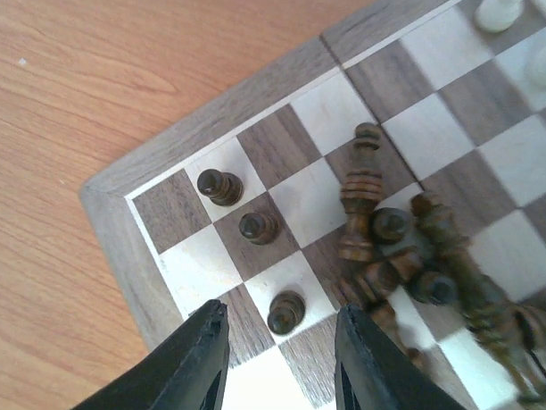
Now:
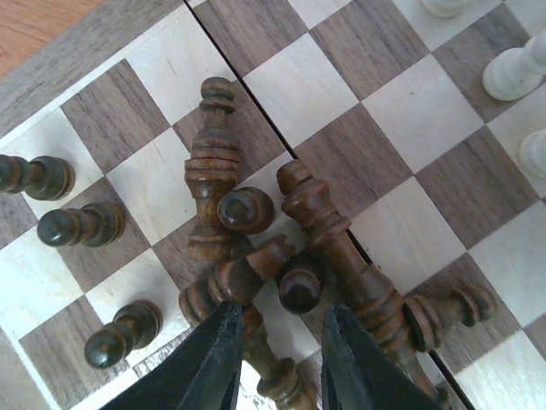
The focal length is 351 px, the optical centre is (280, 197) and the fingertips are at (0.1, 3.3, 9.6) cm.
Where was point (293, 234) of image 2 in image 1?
[422, 246]
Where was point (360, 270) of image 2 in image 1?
[481, 280]
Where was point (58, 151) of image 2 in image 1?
[232, 169]
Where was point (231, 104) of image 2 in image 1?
[378, 143]
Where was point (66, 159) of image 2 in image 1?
[238, 176]
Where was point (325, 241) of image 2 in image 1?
[452, 254]
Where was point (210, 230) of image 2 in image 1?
[359, 237]
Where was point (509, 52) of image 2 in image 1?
out of view
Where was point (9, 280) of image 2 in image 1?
[185, 266]
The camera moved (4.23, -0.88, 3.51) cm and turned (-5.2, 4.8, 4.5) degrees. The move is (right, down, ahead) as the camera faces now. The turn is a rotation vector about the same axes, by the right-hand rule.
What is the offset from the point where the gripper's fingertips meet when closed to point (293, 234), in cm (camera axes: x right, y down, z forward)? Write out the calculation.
Same point in image 1: (422, 246)
Lens distortion: small
With the camera's turn undone = (422, 246) rotated by (5.2, -4.8, -4.5) degrees = (390, 203)
Disparity in x = 390 − 293 = 97 px
Pixels from centre = 390 − 280 = 110 px
Depth = (focal length × move right − pixels from centre × move ahead) ÷ disparity = (351 × 4.23 − 110 × 3.51) ÷ 97 = (1484.73 − 386.1) ÷ 97 = 1098.63 ÷ 97 = 11.3 cm
Right of the camera = (x − centre x) × depth ÷ focal length = (293 − 280) × 11.3 ÷ 351 = 0.4 cm
Down from the camera = (y − centre y) × depth ÷ focal length = (234 − 197) × 11.3 ÷ 351 = 1.2 cm
From the fingertips = (right, down, depth) − fingertips = (0.4, 1.2, 11.3) − (0.1, 3.3, 9.6) = (0.3, -2.1, 1.7) cm
Is that point where the fingertips would close? no
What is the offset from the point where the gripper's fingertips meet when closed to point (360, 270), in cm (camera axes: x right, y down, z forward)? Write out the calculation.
Same point in image 1: (481, 280)
Lens distortion: small
With the camera's turn undone = (481, 280) rotated by (5.2, -4.8, -4.5) degrees = (445, 230)
Disparity in x = 445 − 360 = 85 px
Pixels from centre = 445 − 280 = 165 px
Depth = (focal length × move right − pixels from centre × move ahead) ÷ disparity = (351 × 4.23 − 165 × 3.51) ÷ 85 = (1484.73 − 579.15) ÷ 85 = 905.58 ÷ 85 = 10.7 cm
Right of the camera = (x − centre x) × depth ÷ focal length = (360 − 280) × 10.7 ÷ 351 = 2.4 cm
Down from the camera = (y − centre y) × depth ÷ focal length = (270 − 197) × 10.7 ÷ 351 = 2.2 cm
From the fingertips = (right, down, depth) − fingertips = (2.4, 2.2, 10.7) − (0.1, 3.3, 9.6) = (2.3, -1.1, 1.1) cm
Is that point where the fingertips would close? maybe
